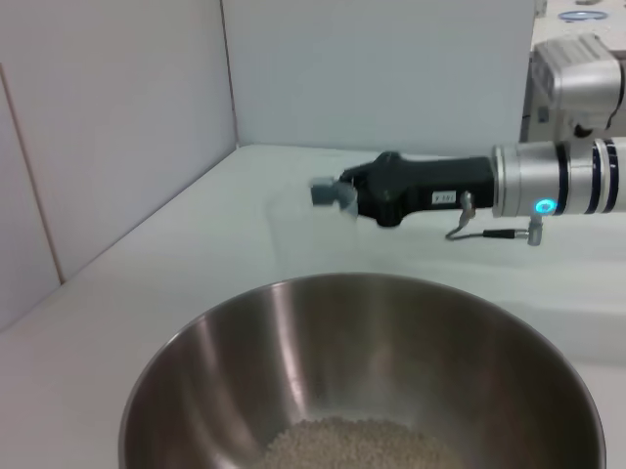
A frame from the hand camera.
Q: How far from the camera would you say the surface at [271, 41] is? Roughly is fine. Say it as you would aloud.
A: Eight hundred fourteen millimetres
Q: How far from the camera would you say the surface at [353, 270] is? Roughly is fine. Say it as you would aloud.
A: Five hundred sixty-two millimetres
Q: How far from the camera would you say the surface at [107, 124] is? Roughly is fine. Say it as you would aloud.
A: Six hundred five millimetres
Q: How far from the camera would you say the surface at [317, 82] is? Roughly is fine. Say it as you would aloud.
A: Eight hundred twenty-three millimetres
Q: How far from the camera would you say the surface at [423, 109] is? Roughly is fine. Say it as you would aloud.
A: Seven hundred ninety-eight millimetres
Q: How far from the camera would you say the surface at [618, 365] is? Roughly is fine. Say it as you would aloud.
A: Four hundred twenty-nine millimetres
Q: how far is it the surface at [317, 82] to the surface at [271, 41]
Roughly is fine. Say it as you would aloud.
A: Eighty-three millimetres
